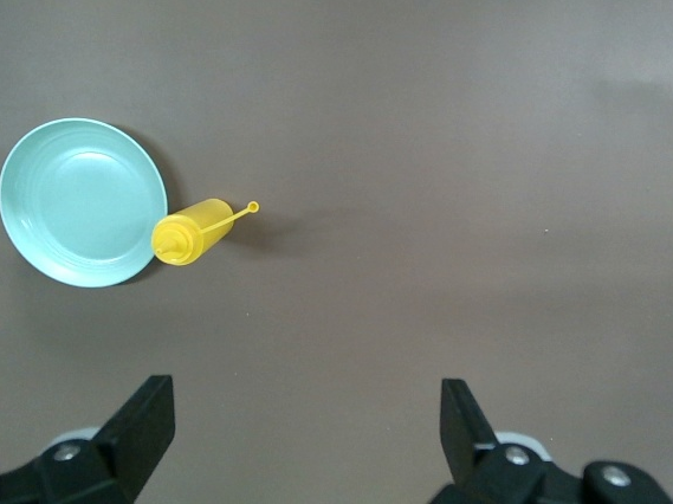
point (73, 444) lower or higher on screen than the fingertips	Lower.
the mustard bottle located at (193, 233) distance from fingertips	28.1 cm.
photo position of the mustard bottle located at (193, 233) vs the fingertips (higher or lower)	Higher.
